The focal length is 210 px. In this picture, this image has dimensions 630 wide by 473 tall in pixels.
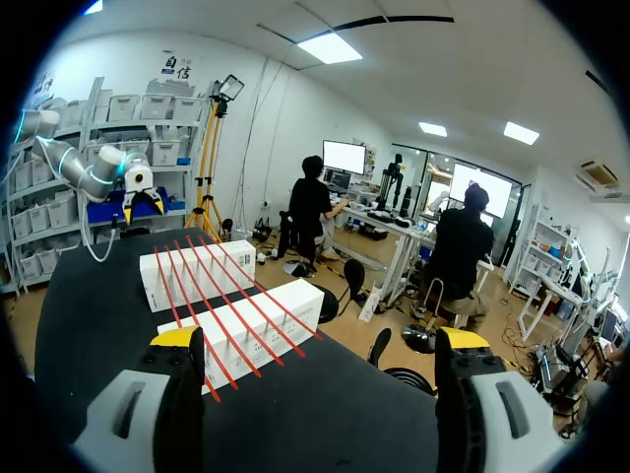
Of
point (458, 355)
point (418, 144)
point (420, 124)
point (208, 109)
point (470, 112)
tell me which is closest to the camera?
point (458, 355)

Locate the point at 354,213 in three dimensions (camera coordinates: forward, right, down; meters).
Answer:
(1.911, 0.324, -0.260)

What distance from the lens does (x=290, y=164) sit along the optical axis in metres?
3.113

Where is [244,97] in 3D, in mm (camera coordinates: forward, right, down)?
(2046, -960, -1831)

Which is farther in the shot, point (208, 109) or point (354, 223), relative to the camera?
point (354, 223)

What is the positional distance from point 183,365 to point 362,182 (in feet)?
16.638

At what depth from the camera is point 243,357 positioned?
0.201 m

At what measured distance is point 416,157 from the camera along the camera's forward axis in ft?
16.777

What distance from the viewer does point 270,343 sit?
0.294 meters

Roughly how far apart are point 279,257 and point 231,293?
5.261 ft

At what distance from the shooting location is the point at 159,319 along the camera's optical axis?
1.026 ft

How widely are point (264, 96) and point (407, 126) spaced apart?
138.39 inches

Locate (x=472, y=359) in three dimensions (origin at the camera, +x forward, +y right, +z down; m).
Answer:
(0.054, 0.059, 0.046)

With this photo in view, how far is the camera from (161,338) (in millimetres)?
66

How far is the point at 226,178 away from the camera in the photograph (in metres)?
2.378

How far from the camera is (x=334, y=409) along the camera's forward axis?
244mm

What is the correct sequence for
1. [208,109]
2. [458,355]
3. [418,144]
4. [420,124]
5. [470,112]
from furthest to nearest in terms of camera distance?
[418,144], [420,124], [470,112], [208,109], [458,355]

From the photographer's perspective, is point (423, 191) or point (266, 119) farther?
point (423, 191)

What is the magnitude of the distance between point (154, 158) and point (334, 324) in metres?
2.101

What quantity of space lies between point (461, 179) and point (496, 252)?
141.82 inches

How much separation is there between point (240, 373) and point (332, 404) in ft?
0.501

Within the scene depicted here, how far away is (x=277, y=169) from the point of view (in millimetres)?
2951
